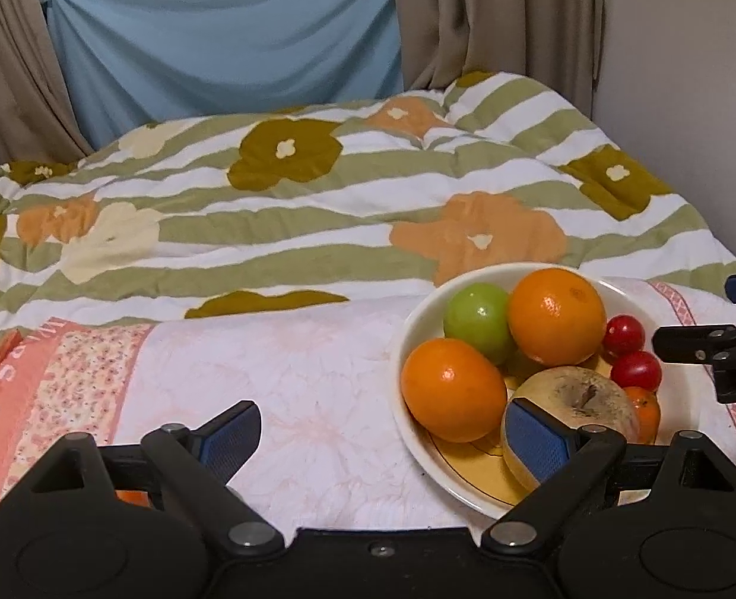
[request] Point column 567, row 422: more than 8cm from the lens or not?
[reply] Yes.
[request] Let me check the distance from point column 693, row 409 to point column 354, row 95. [centimeters]
[reply] I'd say 140.4cm.
[request] Along the viewing direction, how far away is point column 670, row 88 in centimeters?
[reply] 84.2cm from the camera.
[request] Give an estimate of the distance between point column 67, row 154 and point column 670, row 88. [centimeters]
[reply] Around 183.1cm.
[request] distance from camera to point column 67, row 154 in centimeters?
[reply] Its depth is about 120.4cm.
[request] Let me check the distance from point column 573, row 56 to point column 567, row 422. [centimeters]
[reply] About 136.7cm.
[request] What's the distance from my viewpoint to point column 354, row 95 in centimeters?
[reply] Its depth is about 137.3cm.
[request] Give me the depth of point column 693, row 409. [centimeters]
[reply] I'd estimate 21.0cm.
